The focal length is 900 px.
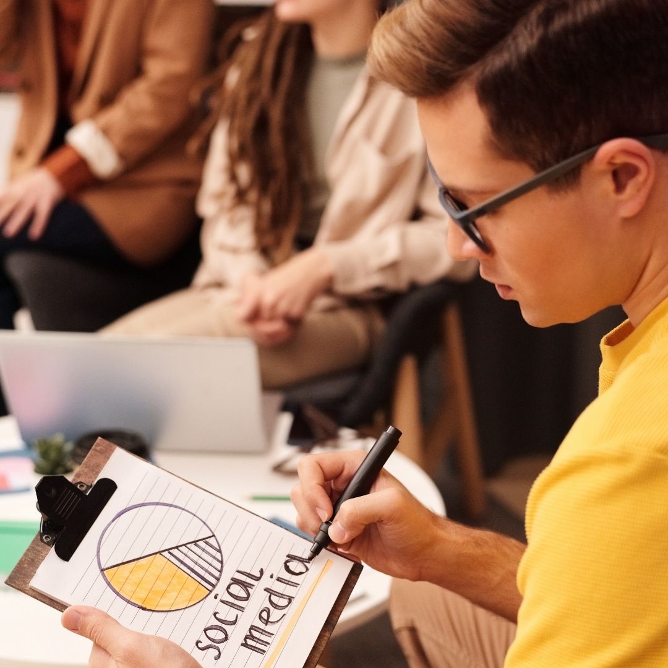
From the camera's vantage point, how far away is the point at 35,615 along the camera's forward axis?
1069 mm

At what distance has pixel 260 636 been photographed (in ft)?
2.89

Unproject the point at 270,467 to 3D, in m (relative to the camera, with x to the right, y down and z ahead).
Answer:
(-0.10, 0.21, 1.42)

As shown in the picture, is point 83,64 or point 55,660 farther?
point 83,64

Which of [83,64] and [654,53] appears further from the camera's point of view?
[83,64]

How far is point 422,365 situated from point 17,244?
1040 millimetres

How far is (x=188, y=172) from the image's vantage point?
231 cm

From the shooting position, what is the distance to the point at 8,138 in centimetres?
316

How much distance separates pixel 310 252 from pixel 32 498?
0.81 m

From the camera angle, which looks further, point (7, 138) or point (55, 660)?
point (7, 138)

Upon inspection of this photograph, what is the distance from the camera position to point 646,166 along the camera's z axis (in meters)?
0.69

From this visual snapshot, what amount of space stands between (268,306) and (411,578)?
3.04 feet

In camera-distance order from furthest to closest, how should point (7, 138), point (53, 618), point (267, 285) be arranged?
point (7, 138) → point (267, 285) → point (53, 618)

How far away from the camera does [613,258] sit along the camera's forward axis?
74cm

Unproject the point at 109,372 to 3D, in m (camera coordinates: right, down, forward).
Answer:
(-0.35, 0.06, 1.41)

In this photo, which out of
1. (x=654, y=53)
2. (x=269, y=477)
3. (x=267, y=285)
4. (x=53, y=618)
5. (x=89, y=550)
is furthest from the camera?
(x=267, y=285)

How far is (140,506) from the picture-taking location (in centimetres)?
94

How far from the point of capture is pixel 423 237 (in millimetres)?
1902

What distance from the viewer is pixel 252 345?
4.38ft

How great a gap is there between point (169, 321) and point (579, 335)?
3.58 ft

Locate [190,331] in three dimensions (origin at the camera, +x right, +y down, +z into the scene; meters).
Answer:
(-0.30, 0.00, 1.88)

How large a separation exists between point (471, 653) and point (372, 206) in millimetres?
1130

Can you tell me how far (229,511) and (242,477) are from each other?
1.41 ft
